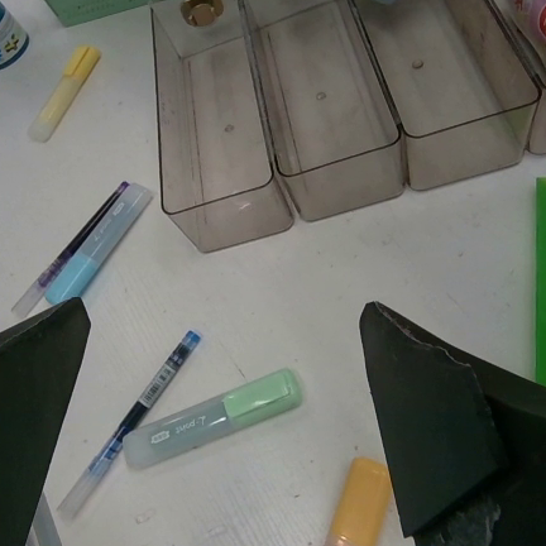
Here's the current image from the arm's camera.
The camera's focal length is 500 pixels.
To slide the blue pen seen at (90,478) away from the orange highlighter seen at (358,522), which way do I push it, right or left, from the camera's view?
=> left
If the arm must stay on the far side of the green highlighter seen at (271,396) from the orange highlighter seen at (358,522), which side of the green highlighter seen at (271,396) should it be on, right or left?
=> left
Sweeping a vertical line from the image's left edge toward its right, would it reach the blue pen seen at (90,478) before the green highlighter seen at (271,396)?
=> yes
